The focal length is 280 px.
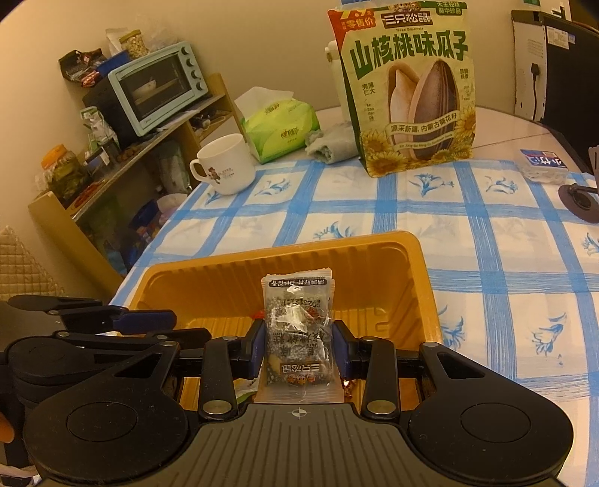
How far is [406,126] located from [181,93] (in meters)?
1.050

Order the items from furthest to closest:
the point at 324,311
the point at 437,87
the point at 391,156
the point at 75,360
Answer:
the point at 391,156, the point at 437,87, the point at 324,311, the point at 75,360

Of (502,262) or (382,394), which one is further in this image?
(502,262)

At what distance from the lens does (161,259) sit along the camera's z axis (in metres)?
0.397

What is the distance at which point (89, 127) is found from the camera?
79.5cm

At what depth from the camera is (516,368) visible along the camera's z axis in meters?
0.169

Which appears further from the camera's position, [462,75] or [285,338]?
[462,75]

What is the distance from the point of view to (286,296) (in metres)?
0.148

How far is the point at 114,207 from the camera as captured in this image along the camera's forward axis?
103.0 centimetres

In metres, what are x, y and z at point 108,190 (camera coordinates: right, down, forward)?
(-0.844, -0.304, 1.010)

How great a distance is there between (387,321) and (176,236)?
35.0cm

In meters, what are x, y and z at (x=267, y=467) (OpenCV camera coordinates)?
(-0.006, 0.038, 0.040)

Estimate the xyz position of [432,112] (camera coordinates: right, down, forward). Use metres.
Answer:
(0.184, -0.202, 0.315)

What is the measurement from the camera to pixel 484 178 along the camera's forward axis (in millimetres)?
331

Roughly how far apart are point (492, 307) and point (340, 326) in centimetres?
18.5

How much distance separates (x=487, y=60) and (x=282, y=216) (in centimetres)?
98.5

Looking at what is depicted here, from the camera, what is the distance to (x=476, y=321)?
0.691 feet

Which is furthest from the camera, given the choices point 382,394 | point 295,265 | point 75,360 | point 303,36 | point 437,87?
point 303,36

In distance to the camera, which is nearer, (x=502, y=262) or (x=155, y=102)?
(x=502, y=262)

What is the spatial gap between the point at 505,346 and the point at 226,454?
0.242 metres

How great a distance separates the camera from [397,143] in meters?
0.349

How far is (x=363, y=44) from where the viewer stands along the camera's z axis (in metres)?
0.247

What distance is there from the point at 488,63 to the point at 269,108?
2.815 ft
